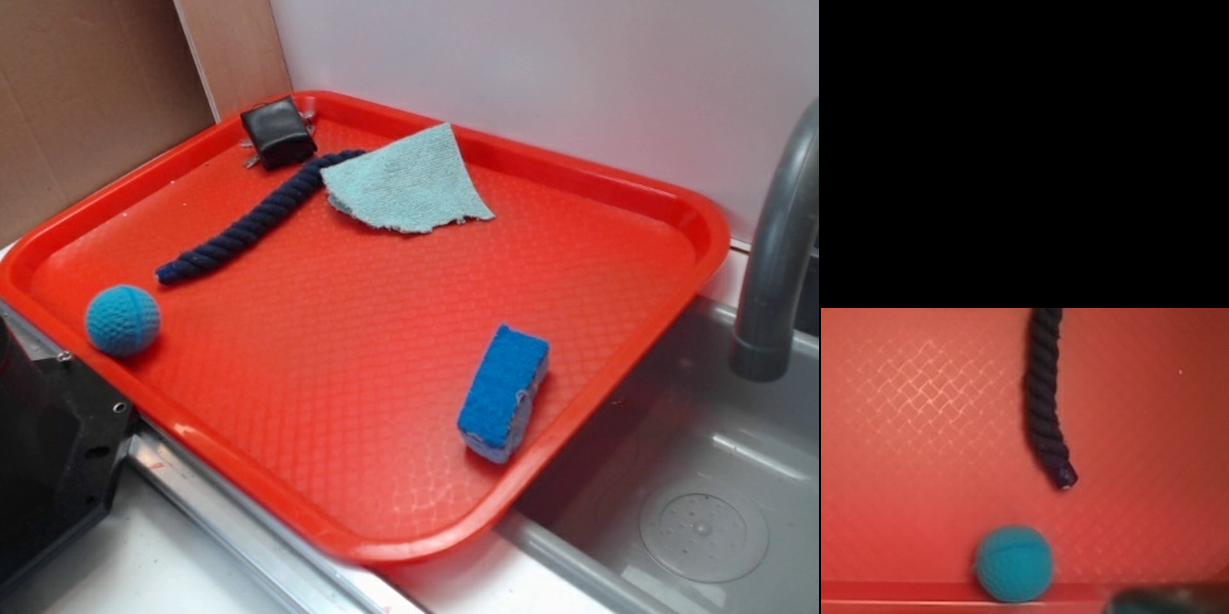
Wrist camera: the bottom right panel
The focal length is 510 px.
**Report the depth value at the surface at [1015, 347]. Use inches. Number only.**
12.2

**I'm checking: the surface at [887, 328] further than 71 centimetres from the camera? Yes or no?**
no

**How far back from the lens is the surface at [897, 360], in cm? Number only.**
29.4

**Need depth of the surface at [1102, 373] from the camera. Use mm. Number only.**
321

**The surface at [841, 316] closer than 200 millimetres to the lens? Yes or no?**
no

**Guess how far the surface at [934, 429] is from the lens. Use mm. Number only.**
294

